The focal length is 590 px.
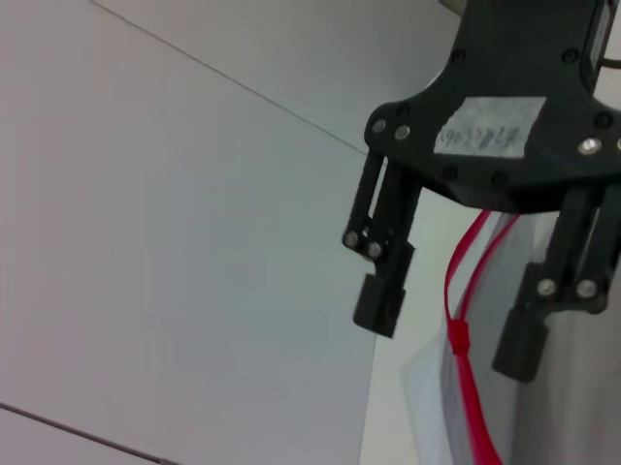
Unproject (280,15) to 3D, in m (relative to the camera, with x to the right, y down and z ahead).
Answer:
(-0.032, -0.310, 0.835)

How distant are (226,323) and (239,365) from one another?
45 millimetres

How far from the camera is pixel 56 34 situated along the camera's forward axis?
66.3cm

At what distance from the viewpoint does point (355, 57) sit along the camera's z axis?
0.87m

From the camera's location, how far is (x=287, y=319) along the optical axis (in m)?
0.64

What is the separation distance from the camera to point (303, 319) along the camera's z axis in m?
0.65

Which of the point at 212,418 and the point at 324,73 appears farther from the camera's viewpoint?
the point at 324,73

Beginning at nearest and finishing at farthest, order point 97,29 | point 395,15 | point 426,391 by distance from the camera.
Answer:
point 426,391
point 97,29
point 395,15

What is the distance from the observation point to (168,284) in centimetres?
59.6

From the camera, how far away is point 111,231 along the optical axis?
0.59 metres

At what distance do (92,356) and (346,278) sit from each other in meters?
0.30

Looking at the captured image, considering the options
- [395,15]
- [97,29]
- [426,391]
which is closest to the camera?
[426,391]

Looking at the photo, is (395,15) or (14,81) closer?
(14,81)

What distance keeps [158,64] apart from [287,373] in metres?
0.39

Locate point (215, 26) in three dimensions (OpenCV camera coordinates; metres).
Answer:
(-0.114, -0.271, 0.772)

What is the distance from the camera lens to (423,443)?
1.521 ft

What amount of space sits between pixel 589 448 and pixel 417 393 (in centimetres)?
19.7

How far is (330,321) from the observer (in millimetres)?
662

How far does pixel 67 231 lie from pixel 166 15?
0.32m

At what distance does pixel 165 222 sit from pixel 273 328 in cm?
16.1

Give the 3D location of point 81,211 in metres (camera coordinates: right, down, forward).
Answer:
(-0.221, -0.023, 0.589)

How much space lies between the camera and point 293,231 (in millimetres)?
696

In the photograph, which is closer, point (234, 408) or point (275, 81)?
point (234, 408)
